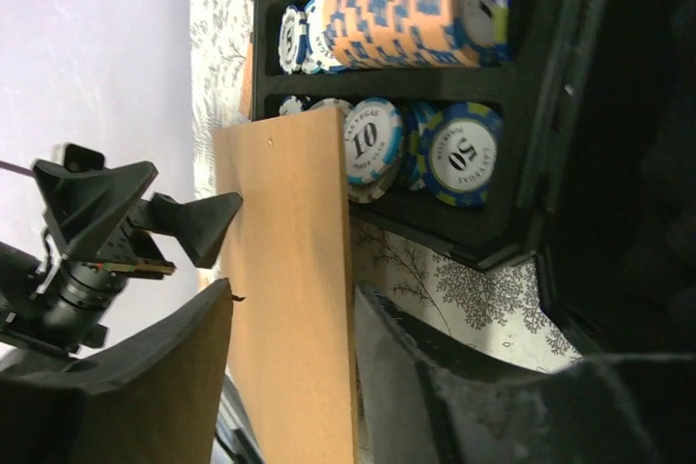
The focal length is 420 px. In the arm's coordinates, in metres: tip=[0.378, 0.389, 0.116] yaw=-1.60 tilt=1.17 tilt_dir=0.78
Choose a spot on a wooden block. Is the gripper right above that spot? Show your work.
Wooden block: pixel (278, 154)
Going straight down, the gripper lands at: (334, 280)
Offset right in the image ≈ -0.072 m
Offset up in the image ≈ 0.048 m
Image right, in the arm's axes = (cos(yaw), sin(yaw)) = (cos(-1.60), sin(-1.60)) = (-0.029, -1.000)
Image up, in the arm's axes = (-sin(yaw), cos(yaw)) = (1.000, -0.029)
Move = offset right × image right + offset up × image up = -0.072 × (-0.029, -1.000) + 0.048 × (1.000, -0.029) = (0.050, 0.071) m
Goal = tip + move = (0.378, 0.389) + (0.050, 0.071) = (0.428, 0.460) m
Distance to move = √(0.050² + 0.071²) = 0.087 m
Lined up (within 0.02 m)? 0.087 ≥ 0.02, so no
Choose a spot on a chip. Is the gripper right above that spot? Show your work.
Chip: pixel (372, 130)
Going straight down, the gripper lands at: (334, 280)
Offset right in the image ≈ -0.022 m (measured parallel to the ground, though from here the point appears right of the landing spot)
Offset up in the image ≈ 0.057 m
Image right, in the arm's axes = (cos(yaw), sin(yaw)) = (cos(-1.60), sin(-1.60)) = (-0.029, -1.000)
Image up, in the arm's axes = (-sin(yaw), cos(yaw)) = (1.000, -0.029)
Move = offset right × image right + offset up × image up = -0.022 × (-0.029, -1.000) + 0.057 × (1.000, -0.029) = (0.058, 0.020) m
Goal = tip + move = (0.378, 0.389) + (0.058, 0.020) = (0.436, 0.409) m
Distance to move = √(0.058² + 0.020²) = 0.061 m
Lined up (within 0.02 m)? 0.061 ≥ 0.02, so no
